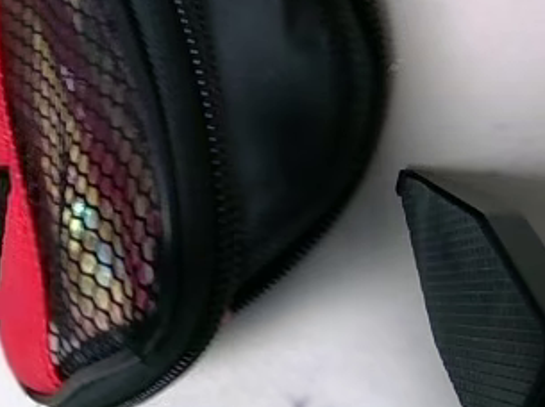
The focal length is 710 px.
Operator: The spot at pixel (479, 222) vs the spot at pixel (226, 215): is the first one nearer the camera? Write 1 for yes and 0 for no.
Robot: 1
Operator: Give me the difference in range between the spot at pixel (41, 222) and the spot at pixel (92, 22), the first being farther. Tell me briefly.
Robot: About 2.4 centimetres.
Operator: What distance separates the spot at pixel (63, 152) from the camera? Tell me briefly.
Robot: Estimated at 14.4 centimetres.
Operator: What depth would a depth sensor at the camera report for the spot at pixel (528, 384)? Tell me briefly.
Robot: Roughly 9.5 centimetres.
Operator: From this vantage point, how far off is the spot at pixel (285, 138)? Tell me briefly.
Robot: Somewhere near 15.3 centimetres.
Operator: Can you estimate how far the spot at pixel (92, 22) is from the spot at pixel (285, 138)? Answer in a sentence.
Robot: I'd say 4.8 centimetres.
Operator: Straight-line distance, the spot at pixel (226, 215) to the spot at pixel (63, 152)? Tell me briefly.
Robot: About 3.9 centimetres.
